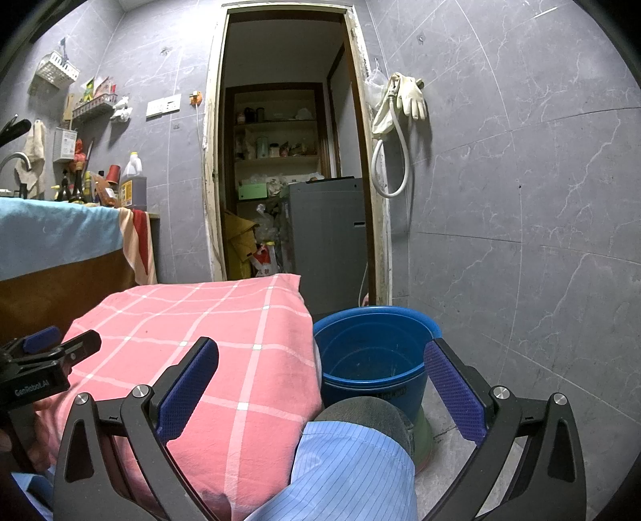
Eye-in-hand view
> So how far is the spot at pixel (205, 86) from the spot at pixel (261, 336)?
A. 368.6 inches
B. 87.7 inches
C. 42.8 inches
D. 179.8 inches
C. 42.8 inches
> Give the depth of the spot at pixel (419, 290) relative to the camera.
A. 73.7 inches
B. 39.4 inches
B. 39.4 inches
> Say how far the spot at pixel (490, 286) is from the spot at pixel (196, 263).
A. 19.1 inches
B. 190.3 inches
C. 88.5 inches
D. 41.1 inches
D. 41.1 inches
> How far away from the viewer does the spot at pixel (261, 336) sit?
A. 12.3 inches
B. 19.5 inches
A. 12.3 inches
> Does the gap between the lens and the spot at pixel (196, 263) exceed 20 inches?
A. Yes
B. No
A. Yes
